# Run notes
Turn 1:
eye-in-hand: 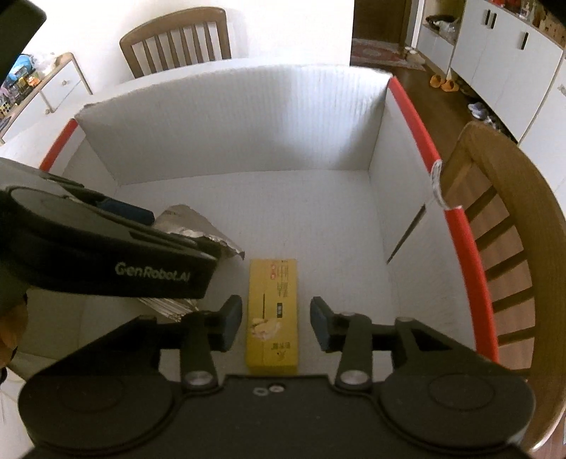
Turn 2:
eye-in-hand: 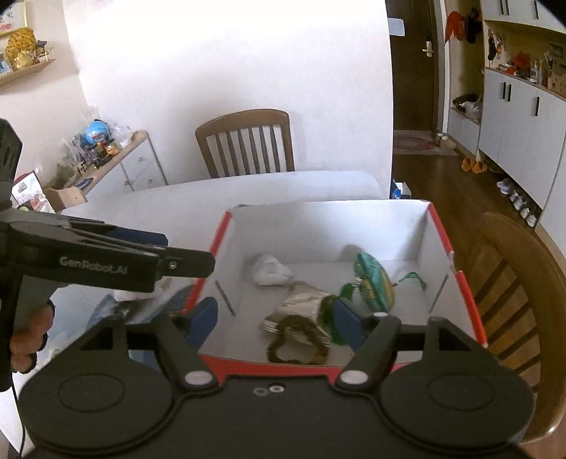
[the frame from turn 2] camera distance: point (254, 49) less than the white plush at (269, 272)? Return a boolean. false
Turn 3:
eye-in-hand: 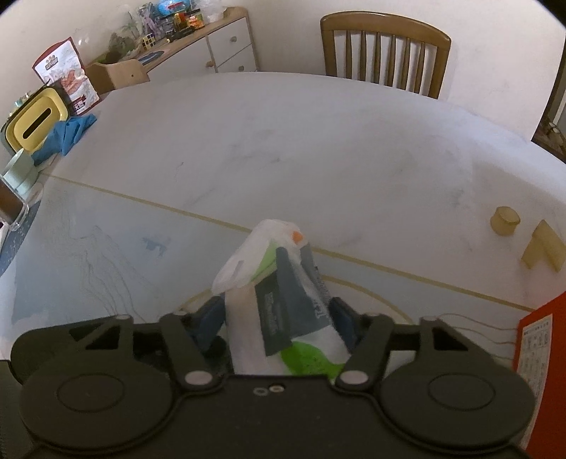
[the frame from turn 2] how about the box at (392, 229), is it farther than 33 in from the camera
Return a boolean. false
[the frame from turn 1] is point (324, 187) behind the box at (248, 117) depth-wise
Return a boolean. true
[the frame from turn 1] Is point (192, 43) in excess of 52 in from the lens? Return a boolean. false
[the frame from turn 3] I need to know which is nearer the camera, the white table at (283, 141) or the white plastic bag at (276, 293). the white plastic bag
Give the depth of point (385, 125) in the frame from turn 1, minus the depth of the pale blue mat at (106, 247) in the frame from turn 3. -2.5 in
